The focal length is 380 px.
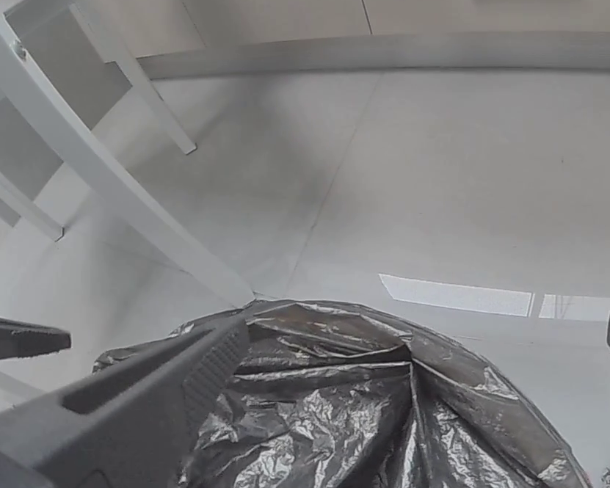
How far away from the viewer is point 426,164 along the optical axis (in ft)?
1.677

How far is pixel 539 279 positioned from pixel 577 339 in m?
0.077

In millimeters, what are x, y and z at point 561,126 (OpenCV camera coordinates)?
(364, -154, 443)

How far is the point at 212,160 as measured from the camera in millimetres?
707

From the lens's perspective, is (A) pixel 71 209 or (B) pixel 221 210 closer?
(B) pixel 221 210

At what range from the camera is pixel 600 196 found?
37.4 cm

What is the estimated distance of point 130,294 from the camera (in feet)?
1.982

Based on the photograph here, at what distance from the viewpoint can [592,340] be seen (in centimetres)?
31.7

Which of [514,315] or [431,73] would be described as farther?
[431,73]

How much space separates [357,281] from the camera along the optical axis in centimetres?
46.8

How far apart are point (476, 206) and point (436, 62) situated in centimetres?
32.5

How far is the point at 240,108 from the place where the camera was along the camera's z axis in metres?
0.774

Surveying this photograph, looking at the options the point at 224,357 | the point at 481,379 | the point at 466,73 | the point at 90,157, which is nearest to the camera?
the point at 224,357

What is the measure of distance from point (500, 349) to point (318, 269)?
23.6 centimetres

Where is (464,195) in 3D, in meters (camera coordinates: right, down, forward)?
(0.204, -0.057, 0.462)

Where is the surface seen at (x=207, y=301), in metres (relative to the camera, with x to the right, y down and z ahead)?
(-0.132, 0.079, 0.542)

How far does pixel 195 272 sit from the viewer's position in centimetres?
43.9

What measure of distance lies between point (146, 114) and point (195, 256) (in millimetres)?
648

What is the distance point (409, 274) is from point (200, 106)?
633 mm

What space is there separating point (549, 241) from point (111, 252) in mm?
679

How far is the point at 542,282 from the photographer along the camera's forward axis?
14.47 inches

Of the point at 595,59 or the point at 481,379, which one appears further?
the point at 595,59

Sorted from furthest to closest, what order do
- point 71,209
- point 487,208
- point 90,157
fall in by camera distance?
point 71,209
point 487,208
point 90,157
